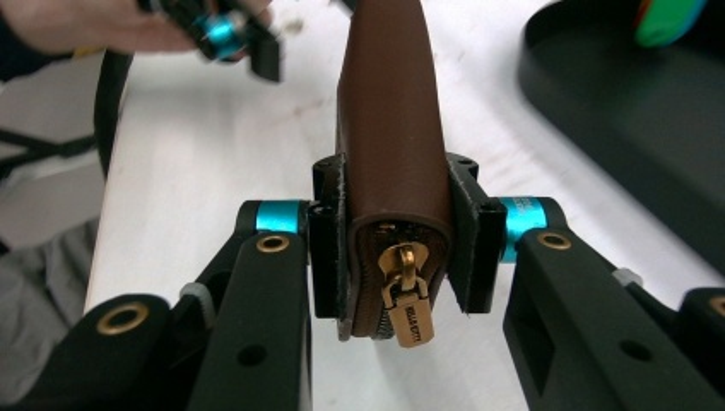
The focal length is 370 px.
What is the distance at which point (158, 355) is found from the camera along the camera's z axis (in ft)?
0.168

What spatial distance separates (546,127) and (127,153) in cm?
29.5

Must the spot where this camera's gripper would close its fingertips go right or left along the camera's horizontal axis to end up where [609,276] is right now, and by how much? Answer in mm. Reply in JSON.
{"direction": "right", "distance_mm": 34}

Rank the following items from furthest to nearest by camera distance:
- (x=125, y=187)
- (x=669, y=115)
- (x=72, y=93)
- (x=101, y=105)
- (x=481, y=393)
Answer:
(x=72, y=93) > (x=101, y=105) > (x=125, y=187) > (x=669, y=115) > (x=481, y=393)

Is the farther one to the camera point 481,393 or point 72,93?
point 72,93

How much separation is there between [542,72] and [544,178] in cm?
6.7

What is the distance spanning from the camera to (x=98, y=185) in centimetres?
129.0

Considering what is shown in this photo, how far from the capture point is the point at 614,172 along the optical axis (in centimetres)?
19.4

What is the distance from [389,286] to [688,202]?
0.512ft

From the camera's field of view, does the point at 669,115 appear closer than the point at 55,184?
Yes

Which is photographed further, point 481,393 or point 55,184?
point 55,184

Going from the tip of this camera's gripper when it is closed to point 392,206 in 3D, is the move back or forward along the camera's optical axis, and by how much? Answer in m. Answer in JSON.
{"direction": "back", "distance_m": 0.027}

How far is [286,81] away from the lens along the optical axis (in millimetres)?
312

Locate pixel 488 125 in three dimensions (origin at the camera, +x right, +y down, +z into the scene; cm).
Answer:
(8.2, -5.1, 24.0)

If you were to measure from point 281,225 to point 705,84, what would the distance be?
0.292 metres

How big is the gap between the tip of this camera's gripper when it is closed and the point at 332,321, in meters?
0.078

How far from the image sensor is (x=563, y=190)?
19.9 cm

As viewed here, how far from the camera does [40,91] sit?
176.5cm

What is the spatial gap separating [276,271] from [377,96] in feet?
0.209

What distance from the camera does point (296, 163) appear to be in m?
0.243

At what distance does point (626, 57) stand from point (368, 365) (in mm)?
278

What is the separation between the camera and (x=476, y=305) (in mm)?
90

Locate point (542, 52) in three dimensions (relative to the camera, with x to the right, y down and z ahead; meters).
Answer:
(0.138, -0.117, 0.282)

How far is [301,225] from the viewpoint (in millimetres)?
84

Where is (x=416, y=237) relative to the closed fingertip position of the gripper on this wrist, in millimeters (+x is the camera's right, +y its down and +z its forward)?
(4, 1, -25)

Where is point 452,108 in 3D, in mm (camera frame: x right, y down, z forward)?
(62, -66, 257)

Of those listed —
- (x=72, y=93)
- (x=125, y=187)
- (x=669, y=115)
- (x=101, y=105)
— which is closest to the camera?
(x=669, y=115)
